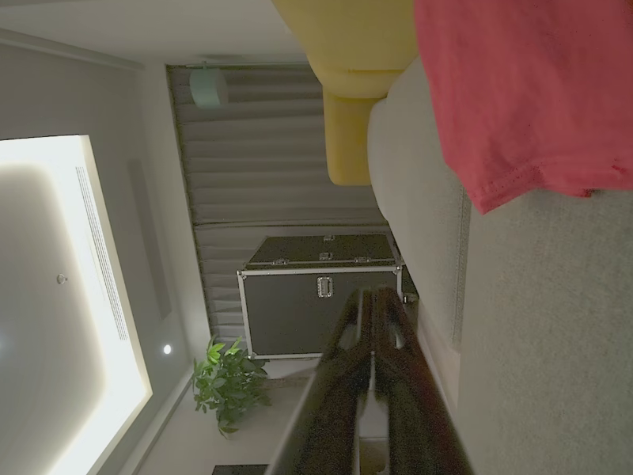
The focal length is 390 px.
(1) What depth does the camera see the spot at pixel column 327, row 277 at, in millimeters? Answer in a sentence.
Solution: From where the picture was taken, the spot at pixel column 327, row 277 is about 2769mm away.
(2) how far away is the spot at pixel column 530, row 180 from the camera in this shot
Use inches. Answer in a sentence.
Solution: Looking through the camera, the spot at pixel column 530, row 180 is about 7.6in away.
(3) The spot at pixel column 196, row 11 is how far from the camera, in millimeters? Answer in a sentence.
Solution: The camera sees the spot at pixel column 196, row 11 at a depth of 1910mm.
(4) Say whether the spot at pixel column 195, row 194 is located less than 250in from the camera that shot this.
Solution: Yes
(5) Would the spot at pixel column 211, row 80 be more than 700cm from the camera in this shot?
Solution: No
